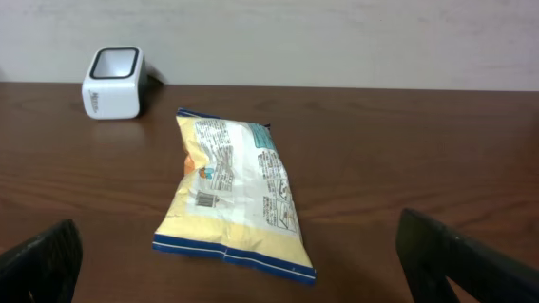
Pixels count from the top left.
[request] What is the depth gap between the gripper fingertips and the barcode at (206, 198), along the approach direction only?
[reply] About 14.7 centimetres, forward only.
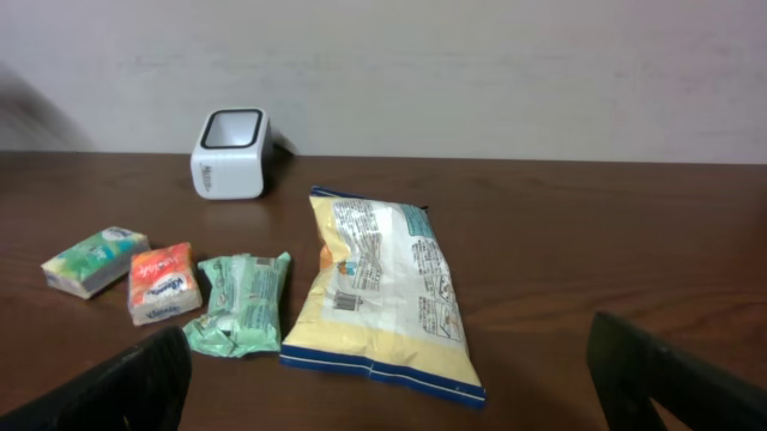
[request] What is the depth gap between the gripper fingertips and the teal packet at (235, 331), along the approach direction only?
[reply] About 14.4 centimetres, forward only.
